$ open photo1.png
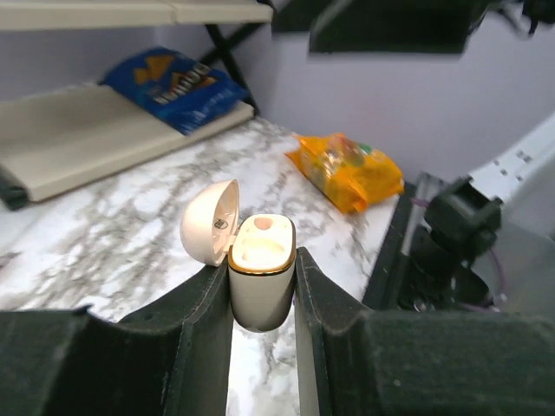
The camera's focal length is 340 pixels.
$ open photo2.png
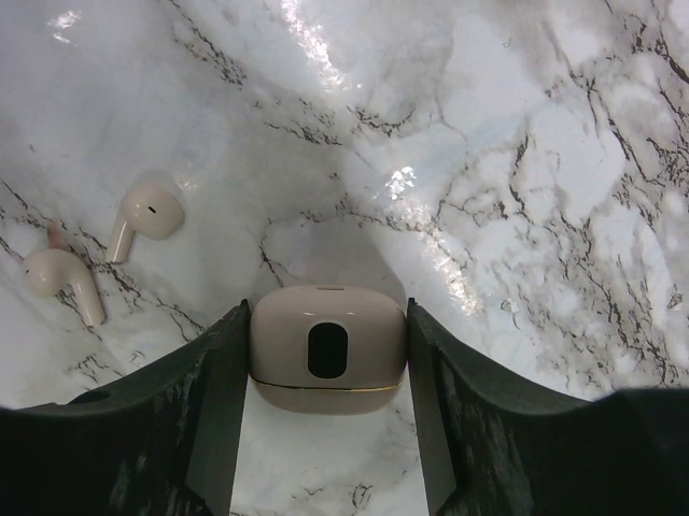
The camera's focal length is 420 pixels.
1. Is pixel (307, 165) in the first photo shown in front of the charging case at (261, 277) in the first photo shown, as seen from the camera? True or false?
False
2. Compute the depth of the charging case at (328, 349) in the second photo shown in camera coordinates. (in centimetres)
13.3 cm
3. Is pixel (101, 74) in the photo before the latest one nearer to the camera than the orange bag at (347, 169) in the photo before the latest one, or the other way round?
The orange bag at (347, 169) in the photo before the latest one
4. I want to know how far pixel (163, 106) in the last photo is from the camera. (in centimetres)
13.2 cm
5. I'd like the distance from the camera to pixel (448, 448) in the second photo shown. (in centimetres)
8.6 cm
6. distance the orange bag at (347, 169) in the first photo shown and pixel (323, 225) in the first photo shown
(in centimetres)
10.8 cm
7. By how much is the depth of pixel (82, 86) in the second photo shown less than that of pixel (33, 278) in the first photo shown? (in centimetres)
24.0 cm
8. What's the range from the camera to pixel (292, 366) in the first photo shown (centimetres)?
36.2 cm
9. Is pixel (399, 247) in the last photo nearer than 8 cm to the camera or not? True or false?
False
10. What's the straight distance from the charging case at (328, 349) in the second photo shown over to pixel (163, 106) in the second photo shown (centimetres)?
9.3 cm
